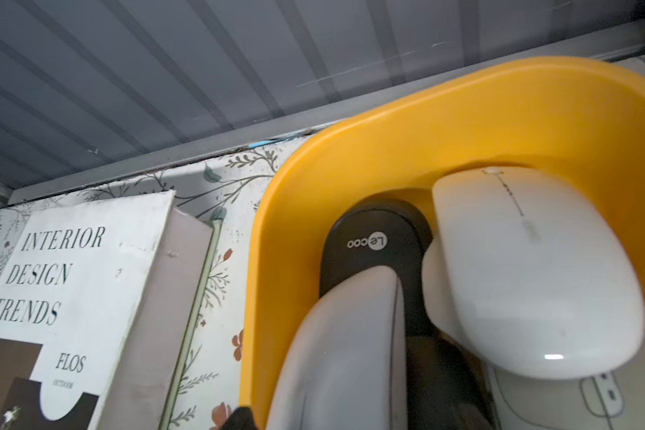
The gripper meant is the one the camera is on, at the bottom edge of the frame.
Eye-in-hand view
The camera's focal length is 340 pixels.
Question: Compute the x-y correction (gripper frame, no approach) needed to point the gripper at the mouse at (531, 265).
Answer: Right: 60 millimeters; up: 29 millimeters.

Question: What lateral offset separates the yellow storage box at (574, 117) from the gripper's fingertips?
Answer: Right: 91 millimeters.

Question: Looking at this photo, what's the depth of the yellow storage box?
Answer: Approx. 136 millimeters.

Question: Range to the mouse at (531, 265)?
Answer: Approx. 110 millimeters.

